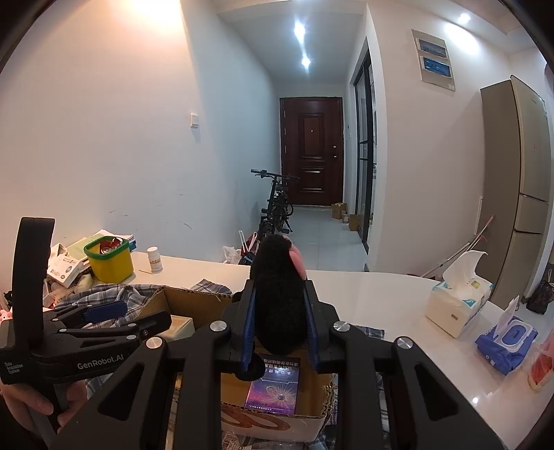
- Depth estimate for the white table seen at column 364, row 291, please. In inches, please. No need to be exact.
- Looks like 16 inches.
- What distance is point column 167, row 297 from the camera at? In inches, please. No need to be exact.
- I'd say 10 inches.
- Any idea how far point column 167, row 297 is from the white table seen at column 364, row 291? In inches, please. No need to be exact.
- They're about 14 inches apart.
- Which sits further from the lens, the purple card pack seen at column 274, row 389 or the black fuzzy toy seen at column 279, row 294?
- I'd go with the purple card pack.
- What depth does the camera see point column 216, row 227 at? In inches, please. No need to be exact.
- Somewhere near 65 inches.
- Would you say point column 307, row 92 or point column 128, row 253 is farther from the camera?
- Point column 307, row 92 lies farther out.
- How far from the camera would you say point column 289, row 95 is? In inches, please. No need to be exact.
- Somewhere near 137 inches.
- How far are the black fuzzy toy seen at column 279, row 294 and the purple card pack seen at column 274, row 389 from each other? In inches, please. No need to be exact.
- Straight line: 6 inches.
